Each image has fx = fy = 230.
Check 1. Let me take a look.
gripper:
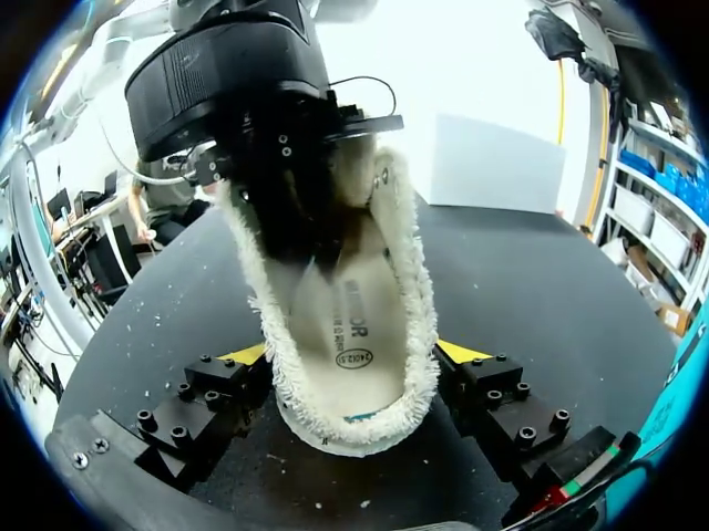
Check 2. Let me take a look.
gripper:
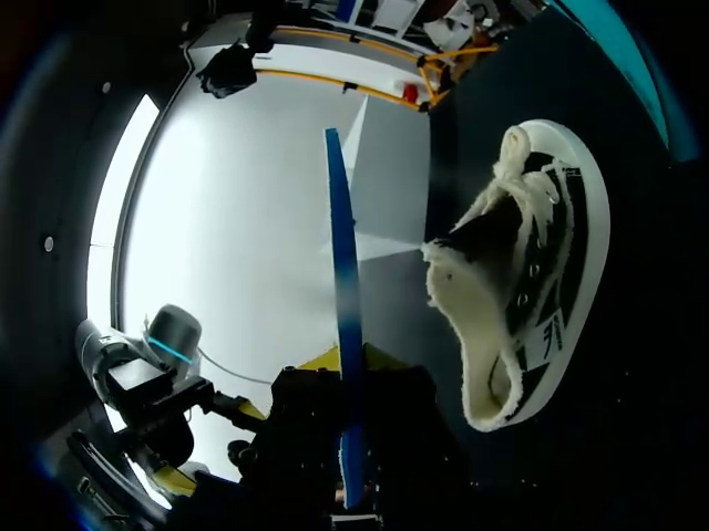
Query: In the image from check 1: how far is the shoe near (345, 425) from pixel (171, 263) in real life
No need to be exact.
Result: 26 centimeters.
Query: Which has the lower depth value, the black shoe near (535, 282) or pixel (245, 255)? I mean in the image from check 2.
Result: The black shoe near (535, 282).
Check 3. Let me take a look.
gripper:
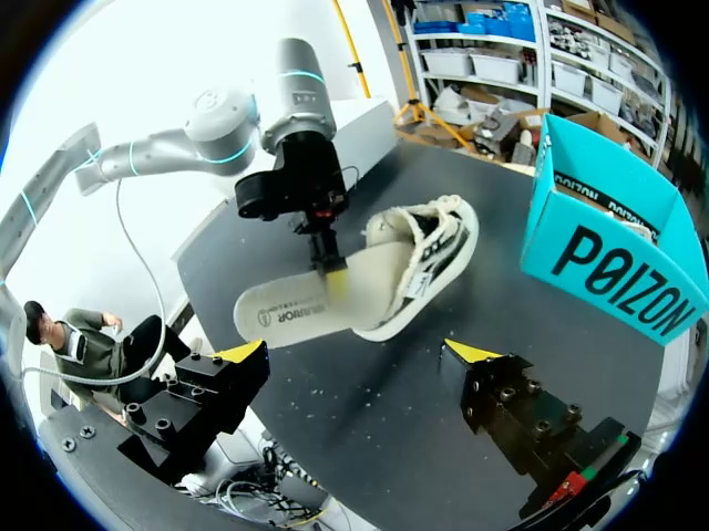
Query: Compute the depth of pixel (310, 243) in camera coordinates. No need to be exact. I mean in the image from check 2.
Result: 158 centimeters.
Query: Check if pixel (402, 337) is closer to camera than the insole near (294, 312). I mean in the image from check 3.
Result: No.
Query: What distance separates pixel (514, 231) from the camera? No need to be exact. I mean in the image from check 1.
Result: 27 centimeters.
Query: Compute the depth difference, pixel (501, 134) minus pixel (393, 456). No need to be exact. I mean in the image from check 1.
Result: 19 centimeters.
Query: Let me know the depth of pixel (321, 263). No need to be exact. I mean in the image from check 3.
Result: 23 centimeters.
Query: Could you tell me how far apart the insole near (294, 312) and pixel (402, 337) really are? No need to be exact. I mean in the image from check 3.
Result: 15 centimeters.
